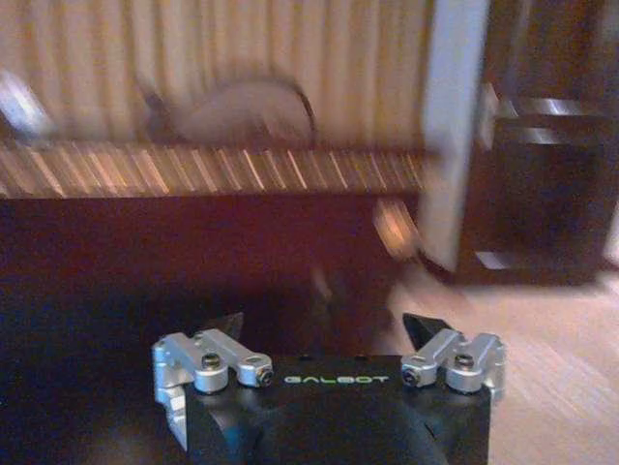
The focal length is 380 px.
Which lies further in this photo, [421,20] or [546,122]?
[421,20]

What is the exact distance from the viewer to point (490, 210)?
1.78m

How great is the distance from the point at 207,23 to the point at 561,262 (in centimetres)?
206.6

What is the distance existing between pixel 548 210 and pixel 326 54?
1.34 metres

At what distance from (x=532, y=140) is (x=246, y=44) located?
1391 millimetres

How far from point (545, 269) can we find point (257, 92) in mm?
1616

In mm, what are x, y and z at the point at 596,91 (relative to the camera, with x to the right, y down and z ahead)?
(1211, -599, 1565)

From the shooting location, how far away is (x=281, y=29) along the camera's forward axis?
184.9 cm

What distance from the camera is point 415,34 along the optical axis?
1992mm

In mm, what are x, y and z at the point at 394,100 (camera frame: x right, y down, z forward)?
(489, -747, 2090)

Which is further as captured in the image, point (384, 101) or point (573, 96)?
point (384, 101)

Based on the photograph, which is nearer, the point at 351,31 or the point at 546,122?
the point at 546,122

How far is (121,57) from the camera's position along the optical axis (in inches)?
67.48

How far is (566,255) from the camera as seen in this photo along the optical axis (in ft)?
6.09

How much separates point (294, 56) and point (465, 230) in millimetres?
1206

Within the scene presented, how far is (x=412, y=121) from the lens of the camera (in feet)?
7.00

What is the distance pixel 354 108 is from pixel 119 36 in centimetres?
118.6

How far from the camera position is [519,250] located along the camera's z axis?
185.4cm

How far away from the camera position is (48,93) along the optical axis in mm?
1689

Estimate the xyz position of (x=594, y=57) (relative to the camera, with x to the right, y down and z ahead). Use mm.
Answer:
(1177, -724, 1534)

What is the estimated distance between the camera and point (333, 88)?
79.32 inches
